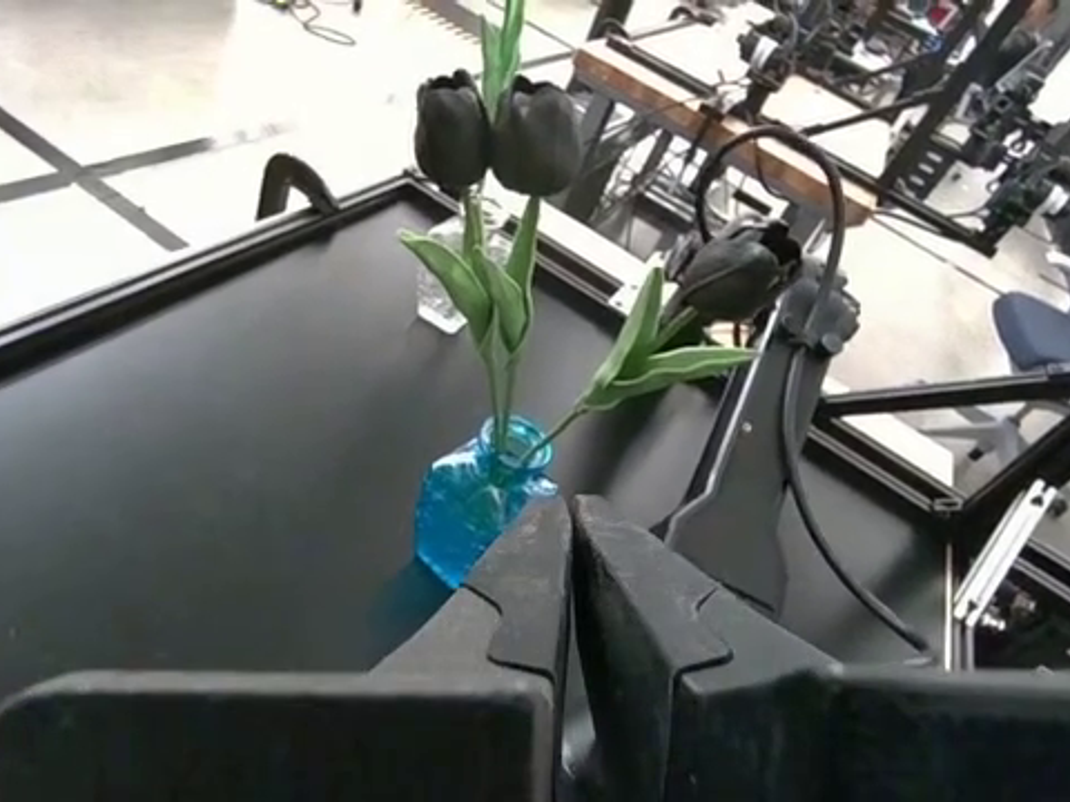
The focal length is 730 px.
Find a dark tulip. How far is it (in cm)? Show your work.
Position in the image: (536, 119)
Opposite edges: (538, 83), (538, 194)
Apparent size = 194 − 83 = 111 px
Real size ≈ 4.2 cm
Distance = focal length × real size / apparent size = 730 × 4.2 / 111 = 27.6 cm
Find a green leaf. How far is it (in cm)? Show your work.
Position in the image: (678, 366)
Opposite edges: (587, 395), (740, 348)
Apparent size = √((740 − 587)² + (395 − 348)²) = 160 px
Real size ≈ 7.8 cm
Distance = focal length × real size / apparent size = 730 × 7.8 / 160 = 35.6 cm
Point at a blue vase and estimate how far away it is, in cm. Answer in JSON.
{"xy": [482, 488], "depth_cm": 44.3}
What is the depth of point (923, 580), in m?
0.676
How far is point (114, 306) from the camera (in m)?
0.572
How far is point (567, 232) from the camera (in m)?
0.940
